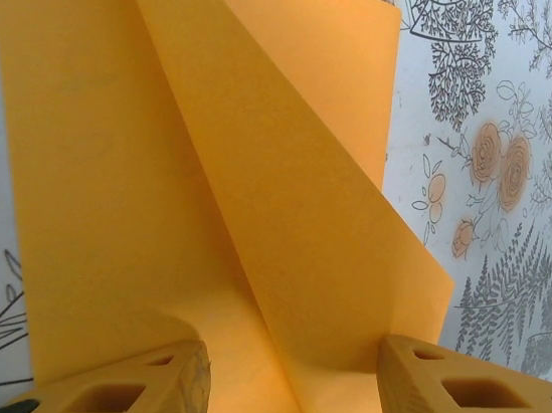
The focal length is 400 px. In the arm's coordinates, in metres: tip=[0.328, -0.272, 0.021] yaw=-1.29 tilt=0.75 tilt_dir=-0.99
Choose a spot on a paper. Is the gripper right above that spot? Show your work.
Paper: at (134, 269)
Spot straight below the gripper: (265, 339)
Error right in the image ~ -0.030 m
Error up in the image ~ 0.027 m
Image right, in the arm's axes = (cos(yaw), sin(yaw)) = (cos(-1.29), sin(-1.29)) = (0.277, -0.961)
Image up, in the arm's axes = (-sin(yaw), cos(yaw)) = (0.961, 0.277)
Move = error right * image right + error up * image up = -0.030 * (0.277, -0.961) + 0.027 * (0.961, 0.277) = (0.018, 0.036) m
Goal = tip + move = (0.328, -0.272) + (0.018, 0.036) = (0.346, -0.236) m
Distance to move = sqrt(0.018**2 + 0.036**2) = 0.040 m
Lined up (within 0.02 m)? 0.040 >= 0.02, so no
